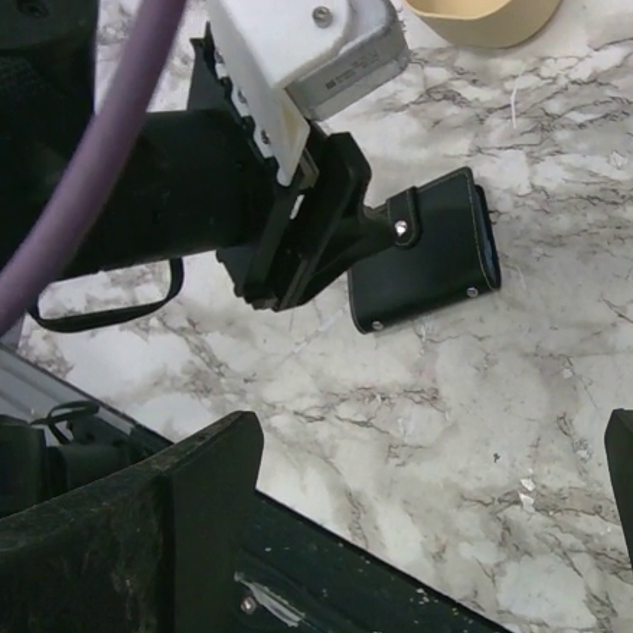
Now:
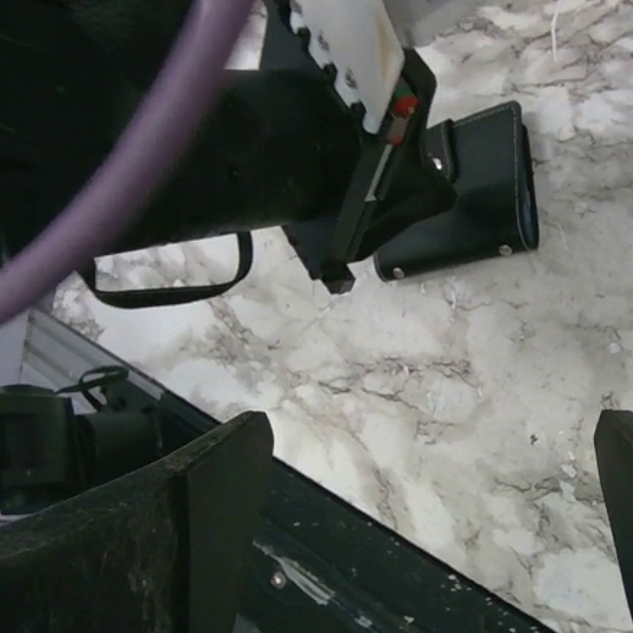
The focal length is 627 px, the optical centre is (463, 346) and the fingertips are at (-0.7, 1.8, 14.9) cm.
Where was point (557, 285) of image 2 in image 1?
[516, 319]
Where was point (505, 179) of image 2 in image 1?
[465, 231]
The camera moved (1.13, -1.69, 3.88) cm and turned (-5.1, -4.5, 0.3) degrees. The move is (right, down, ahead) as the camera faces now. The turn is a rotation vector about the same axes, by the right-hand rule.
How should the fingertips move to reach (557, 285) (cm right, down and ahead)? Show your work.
Same point in image 1: (516, 319)
Lens distortion: small
Without the rotation = (516, 319) rotated by (5.1, 4.5, -0.3) degrees = (566, 262)
Shift in y = 262 - 285 = -23 px
Pixels from centre = 262 - 346 = -84 px
Depth = (focal length · move down - pixels from centre · move ahead) / shift = (627 · (-1.69) - (-84) · 3.88) / (-23) = (-1059.63 - (-325.92)) / (-23) = -733.71 / (-23) = 31.9 cm
Right of the camera = (x - centre x) · depth / focal length = (557 - 463) · 31.9 / 627 = 4.8 cm
Down from the camera = (y - centre y) · depth / focal length = (285 - 346) · 31.9 / 627 = -3.1 cm
Offset = (right, down, depth) - fingertips = (4.8, -3.1, 31.9) - (-0.7, 1.8, 14.9) = (5.5, -4.9, 17.0) cm
Would closing now pinch that exact spot? no
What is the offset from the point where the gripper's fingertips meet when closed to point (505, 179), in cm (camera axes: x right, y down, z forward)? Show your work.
Same point in image 1: (465, 231)
Lens distortion: small
Without the rotation = (465, 231) rotated by (5.1, 4.5, -0.3) degrees = (514, 172)
Shift in x = 514 - 505 = 9 px, too small to triangulate
Depth ≈ 32.7 cm
Right of the camera = (x - centre x) · depth / focal length = (505 - 463) · 32.7 / 627 = 2.2 cm
Down from the camera = (y - centre y) · depth / focal length = (179 - 346) · 32.7 / 627 = -8.7 cm
Offset = (right, down, depth) - fingertips = (2.2, -8.7, 32.7) - (-0.7, 1.8, 14.9) = (2.9, -10.5, 17.8) cm
Would closing now pinch that exact spot? no
